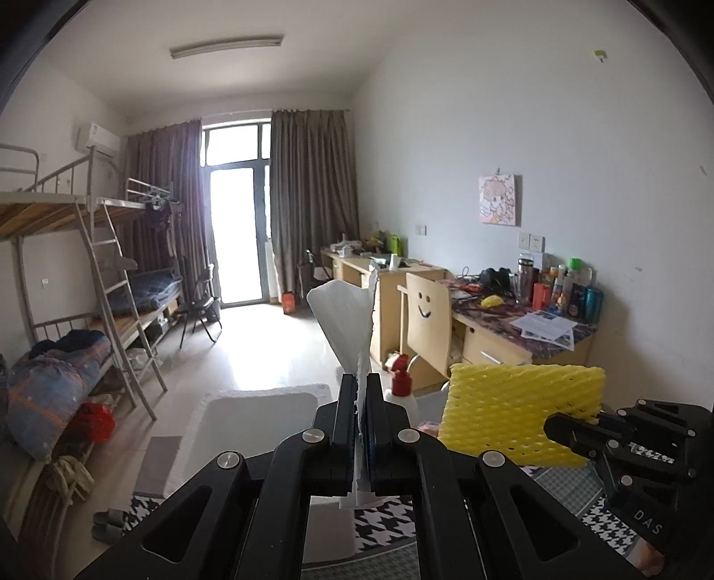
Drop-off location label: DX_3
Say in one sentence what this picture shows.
The picture shows a wide-angle view of a shared bedroom with beds, desks and a bright glass door, seen from behind a black gripper.
Not the pixel distance, the real one: how far is the thin white foam sheet located at column 346, row 321 from the red-capped pump bottle located at column 402, row 384?
22.5 centimetres
Of the thin white foam sheet located at column 346, row 321 and the point at column 231, row 267, which lies nearer to the camera?
The thin white foam sheet located at column 346, row 321
Which is farther away in this picture, the smiley-face chair located at column 429, row 321 or the red-capped pump bottle located at column 402, row 384?
The smiley-face chair
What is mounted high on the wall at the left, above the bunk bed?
It is a white air conditioner.
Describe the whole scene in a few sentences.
This is a dormitory-style room with metal bunk beds along the left wall and wooden desks along the right wall. Curtains hang on both sides of a bright glass door at the far end. In the foreground, black gripper parts are visible, with a thin white sheet at the center and a yellow netted piece to the right.
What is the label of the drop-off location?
The drop-off location label is DX_3.
